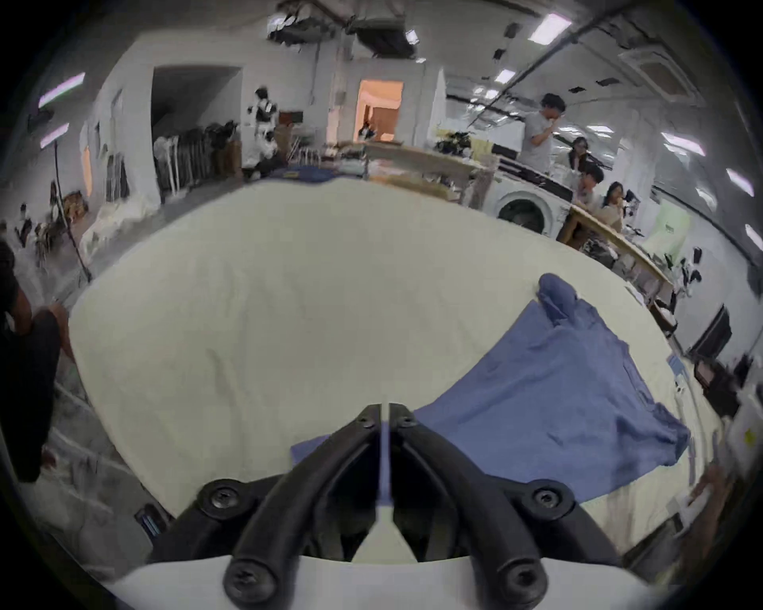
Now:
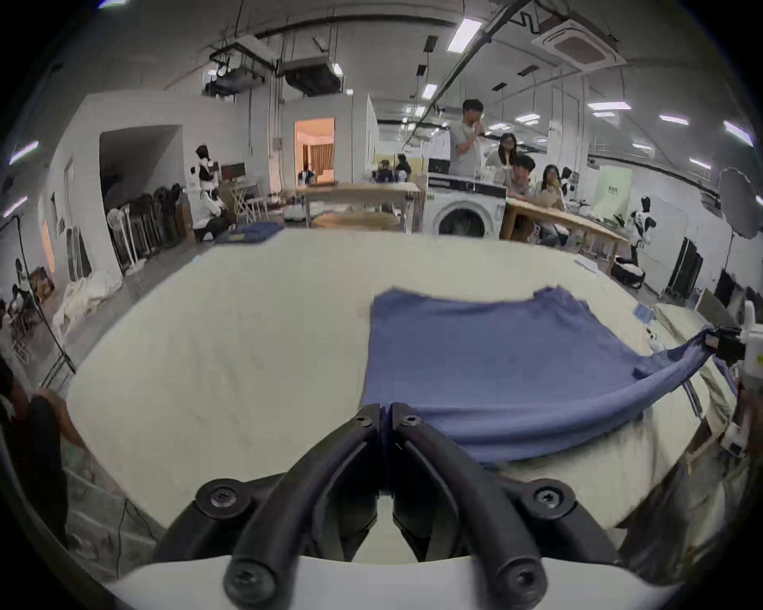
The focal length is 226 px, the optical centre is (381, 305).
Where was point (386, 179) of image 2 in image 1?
[450, 152]
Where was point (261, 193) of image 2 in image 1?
[317, 142]
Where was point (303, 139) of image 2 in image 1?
[366, 99]
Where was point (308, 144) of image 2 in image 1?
[371, 105]
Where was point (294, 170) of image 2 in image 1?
[354, 127]
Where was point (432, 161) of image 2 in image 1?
[496, 147]
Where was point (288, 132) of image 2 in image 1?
[353, 88]
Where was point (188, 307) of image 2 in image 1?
[225, 234]
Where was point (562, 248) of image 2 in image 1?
[612, 270]
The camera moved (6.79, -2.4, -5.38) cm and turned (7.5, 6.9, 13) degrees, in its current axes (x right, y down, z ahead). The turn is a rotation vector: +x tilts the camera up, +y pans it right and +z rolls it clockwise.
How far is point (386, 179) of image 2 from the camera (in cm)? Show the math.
Same point in image 1: (450, 152)
Lens distortion: too large to triangulate
Estimated depth ≈ 249.3 cm
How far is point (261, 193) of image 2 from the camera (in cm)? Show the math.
Same point in image 1: (317, 142)
Lens distortion: too large to triangulate
Estimated depth ≈ 484.3 cm
